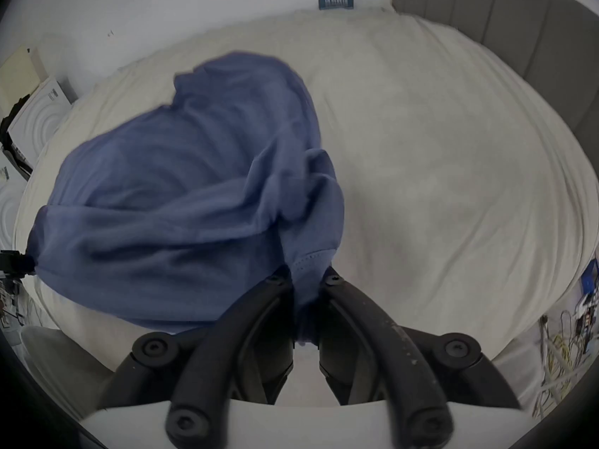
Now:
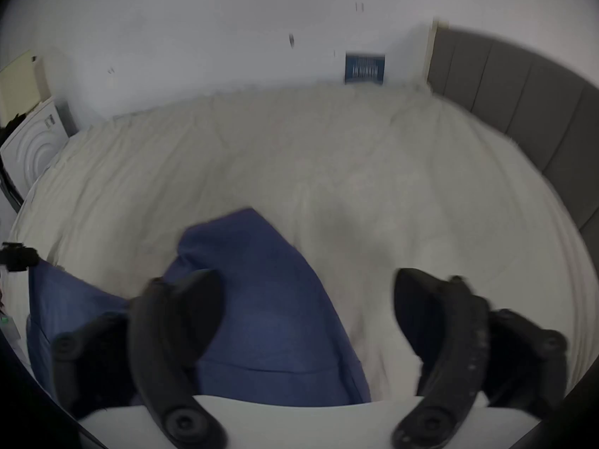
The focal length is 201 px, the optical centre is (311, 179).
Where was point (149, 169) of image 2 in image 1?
[166, 67]
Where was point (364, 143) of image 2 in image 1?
[322, 26]
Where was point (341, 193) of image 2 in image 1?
[302, 40]
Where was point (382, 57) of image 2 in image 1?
out of view
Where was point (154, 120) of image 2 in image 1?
[159, 54]
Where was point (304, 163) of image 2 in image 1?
[279, 35]
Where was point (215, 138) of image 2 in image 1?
[215, 42]
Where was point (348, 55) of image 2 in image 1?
out of view
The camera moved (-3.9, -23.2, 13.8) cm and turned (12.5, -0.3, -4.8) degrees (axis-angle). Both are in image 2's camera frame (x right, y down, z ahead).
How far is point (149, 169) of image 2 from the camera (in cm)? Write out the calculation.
In image 1: (166, 67)
Lens distortion: too large to triangulate
Depth ≈ 33.6 cm
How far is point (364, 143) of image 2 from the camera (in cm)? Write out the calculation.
In image 1: (322, 26)
Lens distortion: too large to triangulate
Depth ≈ 37.3 cm
